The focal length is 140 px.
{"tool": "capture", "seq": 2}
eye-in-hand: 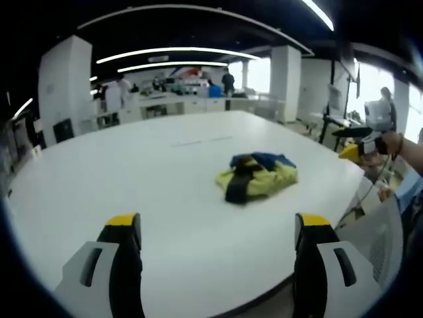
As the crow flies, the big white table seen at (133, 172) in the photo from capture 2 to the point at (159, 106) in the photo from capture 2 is 174.1 inches.
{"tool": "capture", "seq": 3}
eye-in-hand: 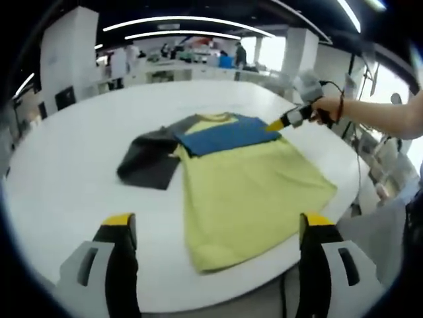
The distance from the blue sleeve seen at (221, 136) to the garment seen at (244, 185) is 6.1 inches.
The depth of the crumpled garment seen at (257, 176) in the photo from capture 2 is 13.2 inches.
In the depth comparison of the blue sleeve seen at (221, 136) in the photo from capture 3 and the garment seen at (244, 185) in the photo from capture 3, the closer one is the garment.
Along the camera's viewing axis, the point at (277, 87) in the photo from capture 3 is 95.7 inches out.
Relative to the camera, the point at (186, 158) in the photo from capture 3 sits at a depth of 11.4 inches.
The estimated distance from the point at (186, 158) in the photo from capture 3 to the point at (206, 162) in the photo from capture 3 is 1.6 inches.
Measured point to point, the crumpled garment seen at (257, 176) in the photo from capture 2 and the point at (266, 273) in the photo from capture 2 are 8.9 inches apart.
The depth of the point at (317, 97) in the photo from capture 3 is 9.9 inches.
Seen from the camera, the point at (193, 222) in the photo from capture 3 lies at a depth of 7.4 inches.
